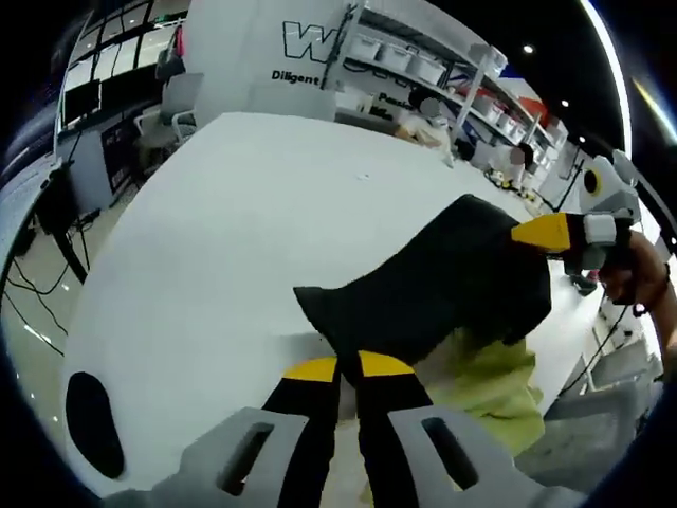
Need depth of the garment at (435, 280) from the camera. 13.8 cm
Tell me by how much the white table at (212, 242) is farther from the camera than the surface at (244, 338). 6.7 cm
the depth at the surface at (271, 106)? 86.3 cm
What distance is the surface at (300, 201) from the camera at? 36.1 cm
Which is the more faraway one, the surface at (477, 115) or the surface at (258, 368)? the surface at (477, 115)
